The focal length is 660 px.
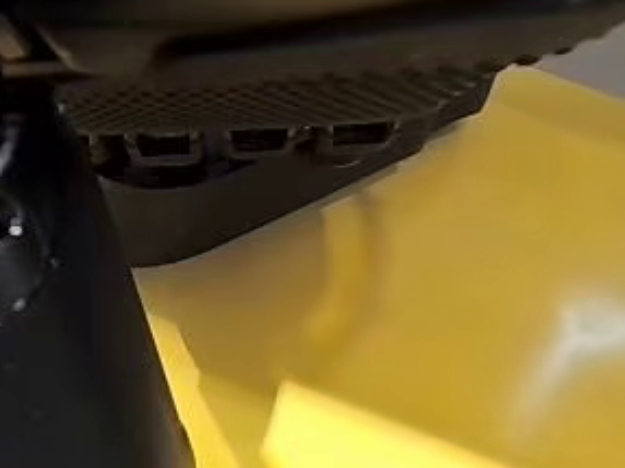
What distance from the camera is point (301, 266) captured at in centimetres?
23.4

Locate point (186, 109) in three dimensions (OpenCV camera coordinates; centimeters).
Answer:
(-1.3, -1.3, 6.8)

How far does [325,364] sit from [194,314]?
4.3 centimetres

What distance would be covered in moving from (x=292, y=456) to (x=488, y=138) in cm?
24.4

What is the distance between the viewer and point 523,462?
0.640 ft

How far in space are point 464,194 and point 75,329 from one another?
27.8cm

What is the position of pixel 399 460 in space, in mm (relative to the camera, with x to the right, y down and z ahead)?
(23, 61, 180)

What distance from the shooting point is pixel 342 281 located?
236 mm

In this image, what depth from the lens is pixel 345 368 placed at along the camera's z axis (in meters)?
0.20

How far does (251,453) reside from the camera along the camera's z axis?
166mm

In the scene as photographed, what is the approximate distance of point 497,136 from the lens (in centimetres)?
37.4

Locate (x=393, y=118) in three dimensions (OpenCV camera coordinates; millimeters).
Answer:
(9, -13, 77)

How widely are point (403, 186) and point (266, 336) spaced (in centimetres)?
12.5

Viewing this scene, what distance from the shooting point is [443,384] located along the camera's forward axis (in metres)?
0.21

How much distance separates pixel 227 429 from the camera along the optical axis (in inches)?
6.67

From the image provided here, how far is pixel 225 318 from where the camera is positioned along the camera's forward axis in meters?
0.20

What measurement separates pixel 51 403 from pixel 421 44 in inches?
1.68
